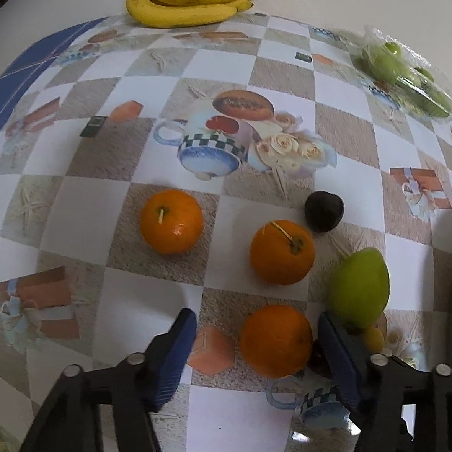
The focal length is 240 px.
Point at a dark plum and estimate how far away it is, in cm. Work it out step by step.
Location: (323, 211)
Endpoints: (324, 190), (324, 232)
Apparent size = 232 - 190 = 42 px
Real size ≈ 2.7 cm
Depth = focal length · real size / apparent size = 240 · 2.7 / 42 = 15.4 cm
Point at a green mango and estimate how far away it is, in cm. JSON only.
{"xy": [359, 287], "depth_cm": 12.0}
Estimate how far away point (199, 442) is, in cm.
11.1
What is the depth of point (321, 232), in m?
0.159
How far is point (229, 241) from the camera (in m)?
0.146
